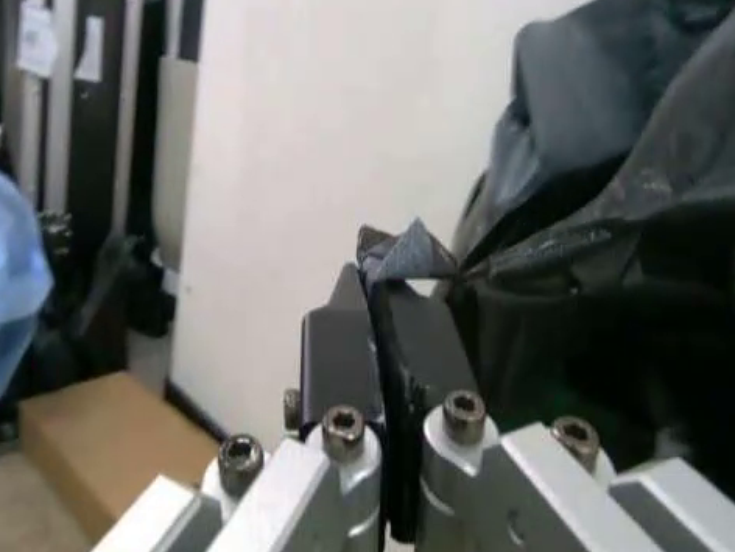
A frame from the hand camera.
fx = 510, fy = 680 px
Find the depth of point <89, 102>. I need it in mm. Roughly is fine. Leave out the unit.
1080
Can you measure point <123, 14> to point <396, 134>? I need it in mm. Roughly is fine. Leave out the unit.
818
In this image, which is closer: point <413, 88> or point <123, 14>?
point <413, 88>
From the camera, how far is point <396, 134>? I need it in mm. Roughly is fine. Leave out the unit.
590
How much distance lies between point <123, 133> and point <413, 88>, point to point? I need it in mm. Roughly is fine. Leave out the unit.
879
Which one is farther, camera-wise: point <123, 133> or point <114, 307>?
point <123, 133>
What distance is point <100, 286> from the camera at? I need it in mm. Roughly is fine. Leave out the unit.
946
